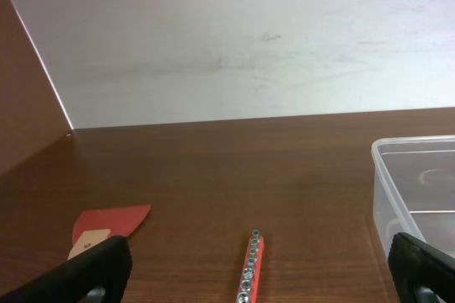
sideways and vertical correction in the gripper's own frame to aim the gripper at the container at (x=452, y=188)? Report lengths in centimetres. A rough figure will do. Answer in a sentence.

Go 22 cm right and 10 cm down.

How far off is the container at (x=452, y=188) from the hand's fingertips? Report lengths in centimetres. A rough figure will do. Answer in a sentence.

It's 31 cm.

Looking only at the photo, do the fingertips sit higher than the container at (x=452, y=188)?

No.

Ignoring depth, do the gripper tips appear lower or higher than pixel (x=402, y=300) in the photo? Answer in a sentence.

The gripper tips are higher in the photo.

